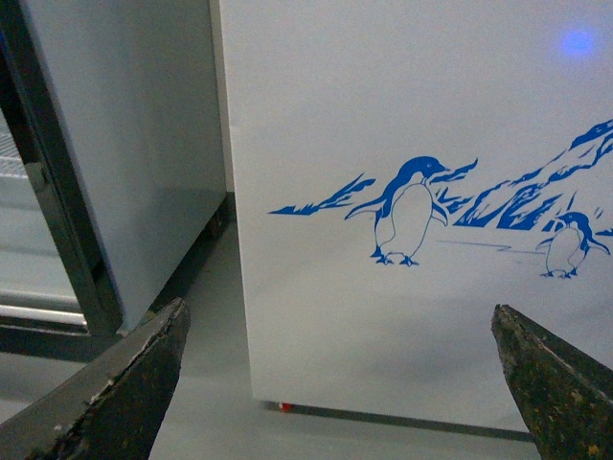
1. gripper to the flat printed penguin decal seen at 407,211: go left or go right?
right
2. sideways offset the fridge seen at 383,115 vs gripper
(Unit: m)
right 0.059
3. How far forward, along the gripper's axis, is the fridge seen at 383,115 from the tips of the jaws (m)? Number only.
0.260
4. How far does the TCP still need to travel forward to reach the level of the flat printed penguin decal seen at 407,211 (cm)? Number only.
26.0
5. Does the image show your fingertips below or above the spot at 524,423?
above
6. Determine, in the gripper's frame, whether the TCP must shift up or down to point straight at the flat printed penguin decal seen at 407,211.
down
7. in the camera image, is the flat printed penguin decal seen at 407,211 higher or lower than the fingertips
higher
